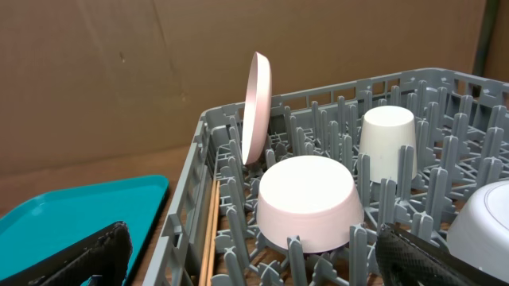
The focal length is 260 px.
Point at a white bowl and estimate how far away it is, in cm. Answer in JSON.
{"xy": [310, 207], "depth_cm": 23.8}
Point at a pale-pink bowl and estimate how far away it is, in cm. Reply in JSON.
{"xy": [258, 94], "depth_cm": 34.1}
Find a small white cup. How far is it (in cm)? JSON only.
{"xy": [387, 133], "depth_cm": 31.1}
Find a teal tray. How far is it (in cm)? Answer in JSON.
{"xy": [66, 214], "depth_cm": 46.4}
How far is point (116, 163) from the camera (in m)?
0.628
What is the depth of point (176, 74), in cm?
56.9
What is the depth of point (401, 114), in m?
0.318
